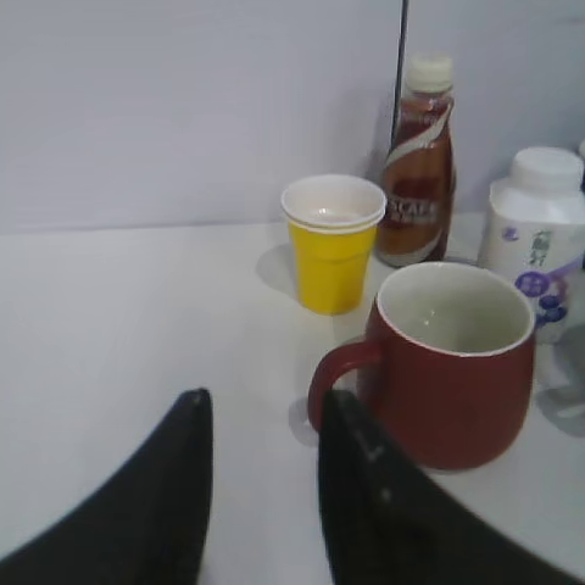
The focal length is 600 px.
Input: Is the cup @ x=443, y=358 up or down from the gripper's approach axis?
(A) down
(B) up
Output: A
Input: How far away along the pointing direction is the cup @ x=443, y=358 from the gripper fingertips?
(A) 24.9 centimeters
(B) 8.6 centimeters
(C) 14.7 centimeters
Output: C
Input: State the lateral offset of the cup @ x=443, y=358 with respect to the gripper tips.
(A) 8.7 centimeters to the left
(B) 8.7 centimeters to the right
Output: B
